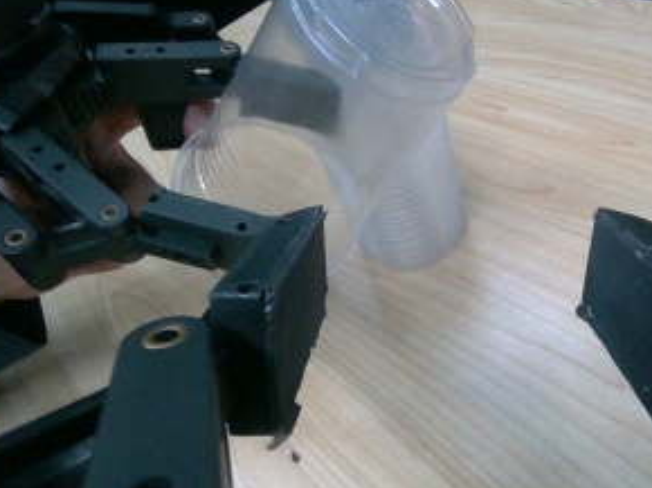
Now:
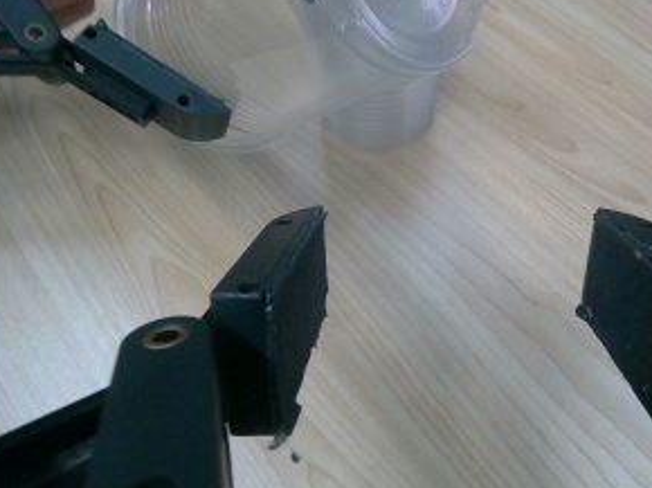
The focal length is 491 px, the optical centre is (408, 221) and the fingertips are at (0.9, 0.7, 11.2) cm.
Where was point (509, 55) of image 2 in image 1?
[525, 145]
